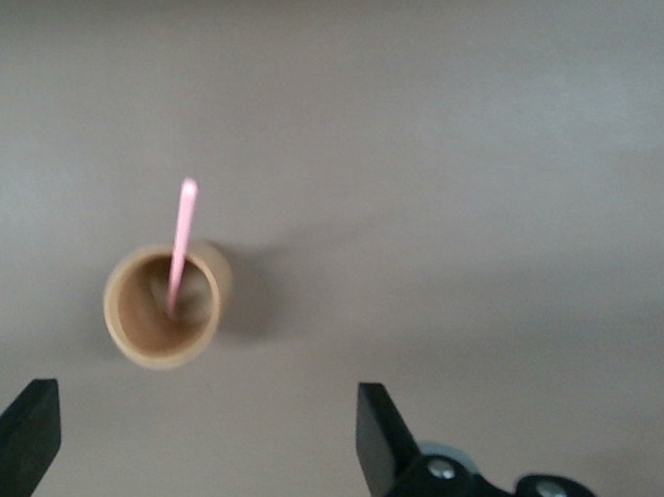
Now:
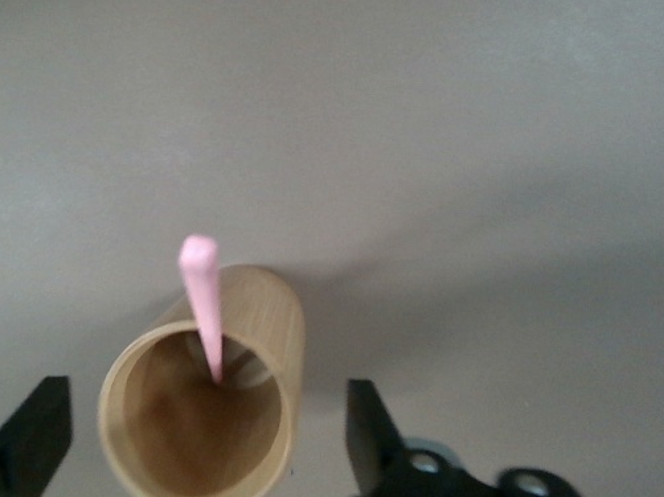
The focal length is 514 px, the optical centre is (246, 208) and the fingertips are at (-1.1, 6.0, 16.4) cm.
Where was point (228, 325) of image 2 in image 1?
[190, 251]
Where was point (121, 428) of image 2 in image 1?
[115, 308]
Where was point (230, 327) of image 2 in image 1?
[191, 252]
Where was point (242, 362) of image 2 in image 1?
[187, 303]
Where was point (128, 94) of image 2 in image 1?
[135, 113]
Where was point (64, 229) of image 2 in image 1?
[75, 199]
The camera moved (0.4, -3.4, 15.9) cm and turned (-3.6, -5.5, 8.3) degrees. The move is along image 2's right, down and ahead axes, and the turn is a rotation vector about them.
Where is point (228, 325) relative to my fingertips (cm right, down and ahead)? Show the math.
Match in image 1: (190, 251)
Lens distortion: small
Corrected for the turn = (190, 251) rotated by (3.6, 5.5, -8.3) degrees = (244, 223)
Parallax in y = 223 − 325 = -102 px
Pixels from centre = 223 − 208 = 15 px
Depth = (focal length × move down − pixels from centre × move ahead) ÷ parallax = (514 × (-3.4) − 15 × 15.9) ÷ (-102) = (-1747.6 − 238.5) ÷ (-102) = -1986.1 ÷ (-102) = 19.5 cm
Right of the camera = (x − centre x) × depth ÷ focal length = (228 − 246) × 19.5 ÷ 514 = -0.7 cm
Down from the camera = (y − centre y) × depth ÷ focal length = (325 − 208) × 19.5 ÷ 514 = 4.4 cm
From the fingertips = (right, down, depth) − fingertips = (-0.7, 4.4, 19.5) − (-1.1, 6.0, 16.4) = (0.4, -1.6, 3.1) cm
Is that point where the fingertips would close? no
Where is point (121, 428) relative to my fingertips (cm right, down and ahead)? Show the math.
Match in image 1: (115, 308)
Lens distortion: small
Corrected for the turn = (115, 308) rotated by (3.6, 5.5, -8.3) degrees = (180, 287)
Parallax in y = 287 − 428 = -141 px
Pixels from centre = 287 − 208 = 79 px
Depth = (focal length × move down − pixels from centre × move ahead) ÷ parallax = (514 × (-3.4) − 79 × 15.9) ÷ (-141) = (-1747.6 − 1256.1) ÷ (-141) = -3003.7 ÷ (-141) = 21.3 cm
Right of the camera = (x − centre x) × depth ÷ focal length = (121 − 246) × 21.3 ÷ 514 = -5.2 cm
Down from the camera = (y − centre y) × depth ÷ focal length = (428 − 208) × 21.3 ÷ 514 = 9.1 cm
From the fingertips = (right, down, depth) − fingertips = (-5.2, 9.1, 21.3) − (-1.1, 6.0, 16.4) = (-4.1, 3.1, 4.9) cm
Is that point where the fingertips would close? no
